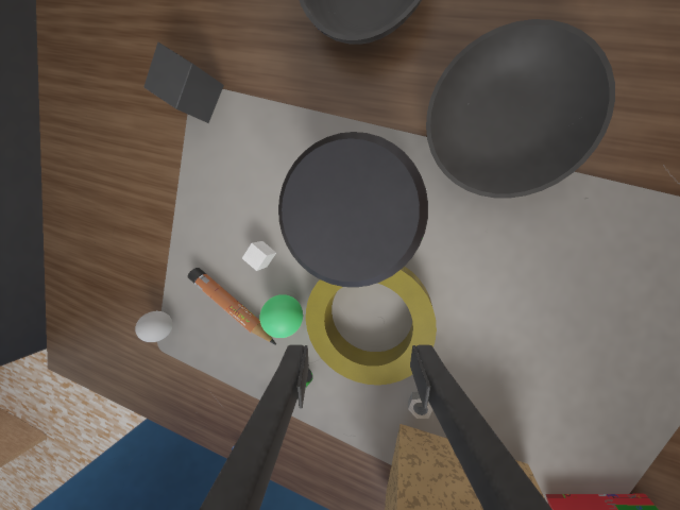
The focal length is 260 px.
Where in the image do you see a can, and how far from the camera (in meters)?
[353, 209], 0.119 meters

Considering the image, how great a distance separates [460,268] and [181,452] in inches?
27.83

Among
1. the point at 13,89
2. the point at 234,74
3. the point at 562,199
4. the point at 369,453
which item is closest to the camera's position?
the point at 562,199

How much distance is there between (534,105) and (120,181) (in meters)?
0.406

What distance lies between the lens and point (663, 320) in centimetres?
18.5

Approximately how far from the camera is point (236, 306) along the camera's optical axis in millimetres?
264

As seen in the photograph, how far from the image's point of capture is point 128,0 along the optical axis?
25.5cm

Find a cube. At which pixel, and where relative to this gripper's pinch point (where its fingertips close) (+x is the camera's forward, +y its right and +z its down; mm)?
(258, 255), offset (95, -87, -56)

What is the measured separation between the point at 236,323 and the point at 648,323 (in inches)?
13.93

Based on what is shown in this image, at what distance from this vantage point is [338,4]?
20.5 cm

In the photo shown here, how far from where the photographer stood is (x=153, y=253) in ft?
0.980

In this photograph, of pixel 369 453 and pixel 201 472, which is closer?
pixel 369 453

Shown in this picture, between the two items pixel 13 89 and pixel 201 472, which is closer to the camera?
pixel 13 89

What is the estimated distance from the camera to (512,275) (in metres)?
0.206

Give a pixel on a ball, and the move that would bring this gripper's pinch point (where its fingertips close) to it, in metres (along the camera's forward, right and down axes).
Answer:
(281, 316), offset (0.079, -0.062, -0.003)

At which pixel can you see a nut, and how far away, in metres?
(419, 409), 0.240 metres

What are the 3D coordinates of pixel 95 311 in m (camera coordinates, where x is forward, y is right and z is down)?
(0.340, -0.325, 0.075)

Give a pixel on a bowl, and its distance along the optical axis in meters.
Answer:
(521, 108), 0.183 meters

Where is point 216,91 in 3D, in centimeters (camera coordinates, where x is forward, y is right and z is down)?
(23.8, -11.5, -15.1)

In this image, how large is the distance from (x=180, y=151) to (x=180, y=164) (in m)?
0.013

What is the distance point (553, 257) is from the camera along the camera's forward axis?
7.74 inches

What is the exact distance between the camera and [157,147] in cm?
27.4

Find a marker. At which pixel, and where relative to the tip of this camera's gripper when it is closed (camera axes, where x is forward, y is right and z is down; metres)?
[228, 303], offset (0.119, -0.125, -0.007)
